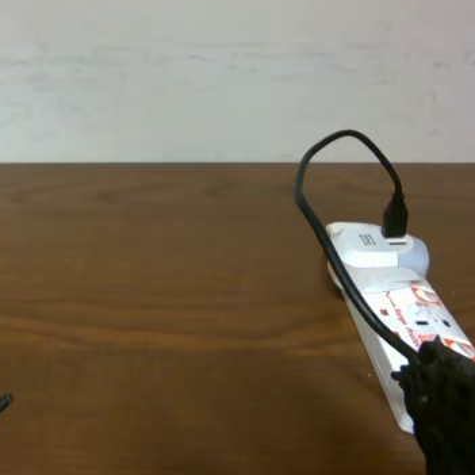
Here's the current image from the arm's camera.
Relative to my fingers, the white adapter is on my right.
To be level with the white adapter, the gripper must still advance 9 in.
